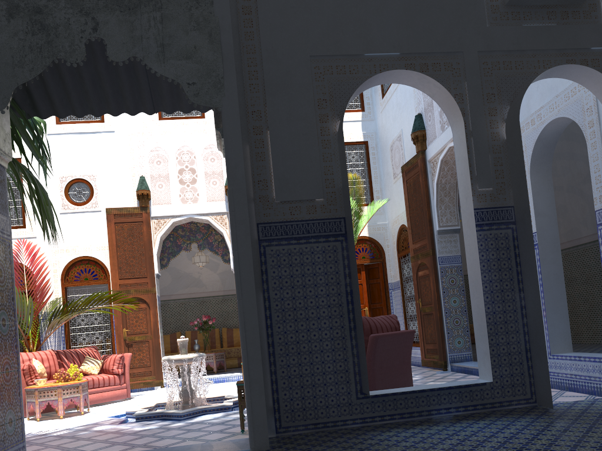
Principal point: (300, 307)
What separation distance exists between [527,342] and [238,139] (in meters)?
1.87

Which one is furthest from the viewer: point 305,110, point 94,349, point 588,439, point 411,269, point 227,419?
point 411,269

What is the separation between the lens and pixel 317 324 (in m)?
2.69

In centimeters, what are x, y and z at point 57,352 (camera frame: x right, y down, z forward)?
(-284, 54, 600)

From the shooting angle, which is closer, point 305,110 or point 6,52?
point 6,52

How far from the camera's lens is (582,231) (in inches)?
267

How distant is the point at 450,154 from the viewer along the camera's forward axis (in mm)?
5442

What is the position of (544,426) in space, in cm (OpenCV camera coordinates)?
(108, 53, 229)

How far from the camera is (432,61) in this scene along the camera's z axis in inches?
112

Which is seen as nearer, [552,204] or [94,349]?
[552,204]

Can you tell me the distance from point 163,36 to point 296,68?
0.72m

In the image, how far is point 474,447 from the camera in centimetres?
204

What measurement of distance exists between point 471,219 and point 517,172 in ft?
1.31

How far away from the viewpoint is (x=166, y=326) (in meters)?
9.37

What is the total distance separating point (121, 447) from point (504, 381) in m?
2.30

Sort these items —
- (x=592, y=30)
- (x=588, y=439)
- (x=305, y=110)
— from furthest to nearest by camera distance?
(x=592, y=30), (x=305, y=110), (x=588, y=439)

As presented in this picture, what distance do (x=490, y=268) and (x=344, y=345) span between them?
92 cm

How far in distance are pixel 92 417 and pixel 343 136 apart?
3.55 metres

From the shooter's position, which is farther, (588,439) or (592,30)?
(592,30)

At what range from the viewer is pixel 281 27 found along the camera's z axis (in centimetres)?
276

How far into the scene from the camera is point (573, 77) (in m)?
2.92

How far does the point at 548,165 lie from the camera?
3925 millimetres

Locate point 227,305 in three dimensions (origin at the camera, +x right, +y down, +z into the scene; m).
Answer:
(-1.35, -0.03, 9.52)
